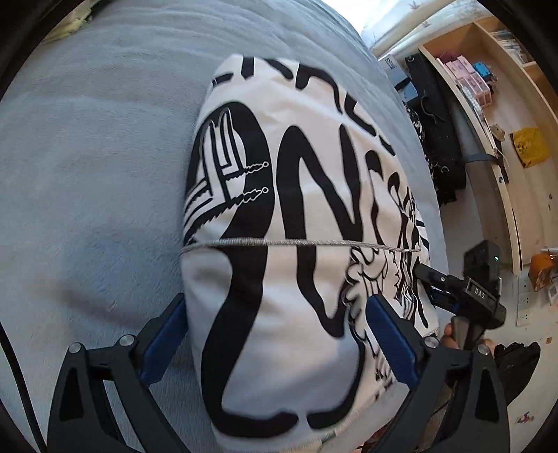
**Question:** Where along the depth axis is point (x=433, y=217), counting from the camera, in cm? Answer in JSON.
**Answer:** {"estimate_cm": 42.8}

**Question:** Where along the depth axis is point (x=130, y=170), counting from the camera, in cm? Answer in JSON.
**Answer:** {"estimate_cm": 11.9}

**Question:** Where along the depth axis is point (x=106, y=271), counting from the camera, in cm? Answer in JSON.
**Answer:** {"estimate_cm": 9.9}

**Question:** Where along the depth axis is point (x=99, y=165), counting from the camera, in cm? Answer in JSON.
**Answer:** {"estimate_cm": 10.5}

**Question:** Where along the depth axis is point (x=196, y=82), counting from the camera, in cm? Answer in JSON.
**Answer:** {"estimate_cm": 15.6}

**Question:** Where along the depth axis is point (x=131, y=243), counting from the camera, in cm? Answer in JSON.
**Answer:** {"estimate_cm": 11.3}

